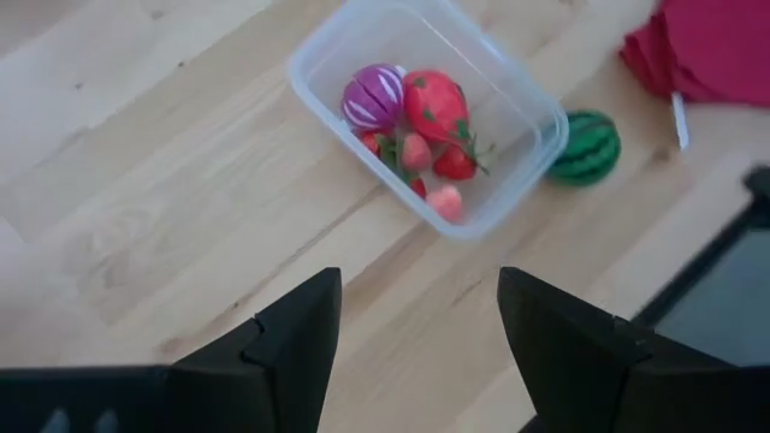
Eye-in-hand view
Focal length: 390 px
Prompt: If someone behind the camera can't find the green striped ball at column 586, row 161, should I say check to the right or left of the large red fruit at column 434, row 96?
Response: right

Prompt: Turning the photo upside down by flipping it top to bottom, on which side would the green striped ball at column 586, row 161 appear, right or left?
Response: right

Prompt: Would a person facing the camera need to reach to their right to get the red cloth at column 696, row 54?
Response: no

